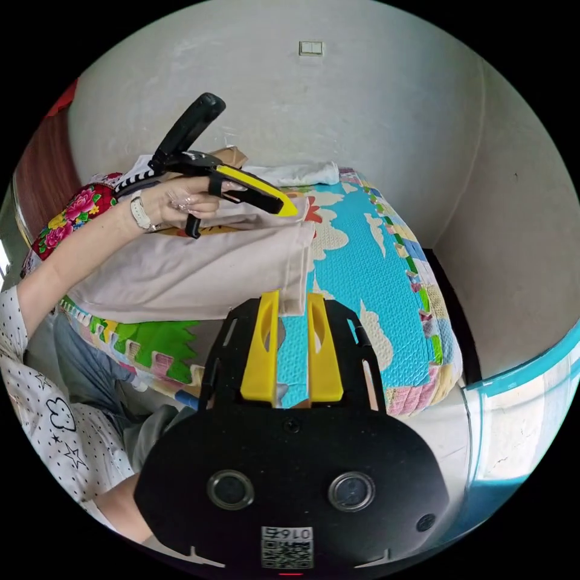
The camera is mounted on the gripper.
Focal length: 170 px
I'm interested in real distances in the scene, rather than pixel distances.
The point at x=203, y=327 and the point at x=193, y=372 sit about 89 millimeters from each other.
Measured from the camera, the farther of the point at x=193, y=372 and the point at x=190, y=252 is the point at x=190, y=252.
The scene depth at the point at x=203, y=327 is 308 millimeters.
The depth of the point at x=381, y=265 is 383 millimeters.
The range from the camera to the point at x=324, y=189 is 708 millimeters.
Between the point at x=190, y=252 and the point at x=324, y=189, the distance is 647 millimeters.
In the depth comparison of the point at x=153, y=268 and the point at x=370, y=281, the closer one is the point at x=370, y=281.
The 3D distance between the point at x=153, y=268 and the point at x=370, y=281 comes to 599 millimeters.
